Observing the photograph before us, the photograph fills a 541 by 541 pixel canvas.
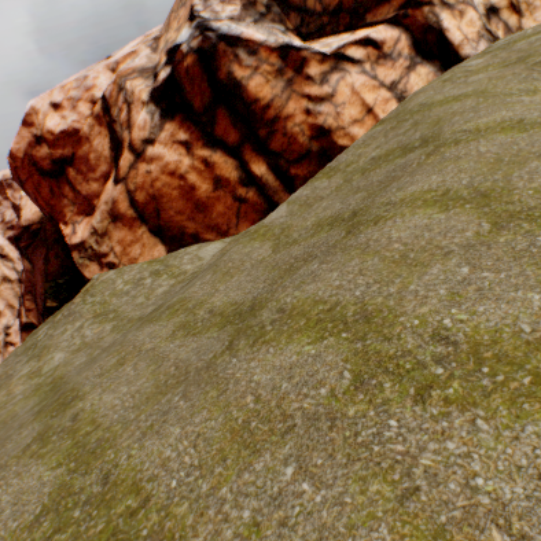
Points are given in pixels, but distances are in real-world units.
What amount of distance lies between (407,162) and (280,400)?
7.67 metres

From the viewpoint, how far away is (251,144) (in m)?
20.2

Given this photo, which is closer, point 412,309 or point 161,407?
point 412,309

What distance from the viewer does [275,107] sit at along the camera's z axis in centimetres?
1906

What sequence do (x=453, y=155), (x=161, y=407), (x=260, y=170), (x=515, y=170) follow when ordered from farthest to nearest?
(x=260, y=170) > (x=453, y=155) > (x=515, y=170) > (x=161, y=407)

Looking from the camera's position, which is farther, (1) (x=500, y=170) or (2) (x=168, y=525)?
(1) (x=500, y=170)

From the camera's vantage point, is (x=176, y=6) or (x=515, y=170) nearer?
(x=515, y=170)

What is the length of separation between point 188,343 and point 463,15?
18049mm

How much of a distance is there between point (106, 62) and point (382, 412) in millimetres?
27542

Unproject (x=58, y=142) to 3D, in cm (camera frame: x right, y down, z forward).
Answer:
(-1177, -720, 2646)

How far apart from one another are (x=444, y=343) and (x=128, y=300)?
17.9m

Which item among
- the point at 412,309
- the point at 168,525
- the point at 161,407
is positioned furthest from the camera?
the point at 161,407

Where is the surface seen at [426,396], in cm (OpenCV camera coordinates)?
(135, 108, 361)

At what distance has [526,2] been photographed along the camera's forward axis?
19323 millimetres

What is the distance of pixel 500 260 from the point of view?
16.2 feet

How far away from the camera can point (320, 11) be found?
66.8 ft

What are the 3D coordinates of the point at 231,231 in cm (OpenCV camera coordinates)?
(-176, -186, 2154)

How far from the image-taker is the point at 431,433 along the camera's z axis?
10.6 ft

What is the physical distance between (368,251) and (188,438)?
3.73 m

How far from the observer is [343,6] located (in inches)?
774

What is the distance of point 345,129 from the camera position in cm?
1853

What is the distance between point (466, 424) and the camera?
3.15 m

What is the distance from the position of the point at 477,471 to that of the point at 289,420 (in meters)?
1.92
